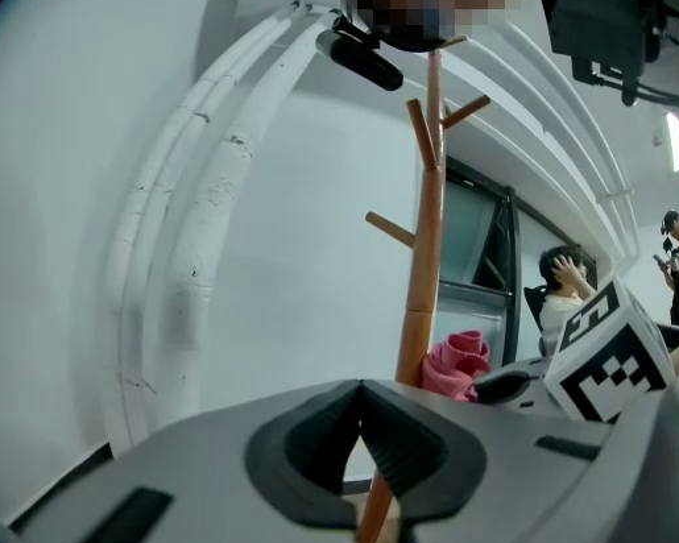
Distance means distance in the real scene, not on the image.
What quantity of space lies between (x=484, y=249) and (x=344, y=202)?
1.037m

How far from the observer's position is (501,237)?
39.65 inches

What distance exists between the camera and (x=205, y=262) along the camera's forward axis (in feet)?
0.971

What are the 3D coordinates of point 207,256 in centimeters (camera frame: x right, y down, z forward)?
(-21.6, -2.7, 29.9)

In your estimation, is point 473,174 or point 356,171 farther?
point 473,174

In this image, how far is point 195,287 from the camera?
0.938 ft

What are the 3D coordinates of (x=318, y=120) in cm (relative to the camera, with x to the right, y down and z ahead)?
(-7.6, -49.4, 57.2)

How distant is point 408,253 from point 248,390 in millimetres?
587

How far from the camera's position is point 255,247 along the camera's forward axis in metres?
0.483

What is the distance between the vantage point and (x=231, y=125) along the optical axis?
296 millimetres

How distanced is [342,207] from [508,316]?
114.8 cm

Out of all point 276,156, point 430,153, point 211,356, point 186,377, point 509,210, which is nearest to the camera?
point 430,153

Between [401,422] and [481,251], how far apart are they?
1335 mm

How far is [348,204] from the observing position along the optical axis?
1.821ft

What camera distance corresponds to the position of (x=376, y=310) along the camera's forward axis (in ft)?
1.769

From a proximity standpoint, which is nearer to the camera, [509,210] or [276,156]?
[276,156]

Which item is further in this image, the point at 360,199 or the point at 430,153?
the point at 360,199

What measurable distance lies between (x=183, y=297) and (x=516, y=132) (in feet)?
5.342

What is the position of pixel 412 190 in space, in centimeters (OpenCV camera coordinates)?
(23.7, -27.4, 61.5)

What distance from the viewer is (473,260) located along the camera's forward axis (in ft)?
3.449

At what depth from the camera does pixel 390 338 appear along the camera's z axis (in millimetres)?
541

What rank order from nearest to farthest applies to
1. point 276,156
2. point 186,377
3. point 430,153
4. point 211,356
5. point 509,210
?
point 430,153, point 186,377, point 211,356, point 276,156, point 509,210

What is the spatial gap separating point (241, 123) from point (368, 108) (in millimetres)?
546
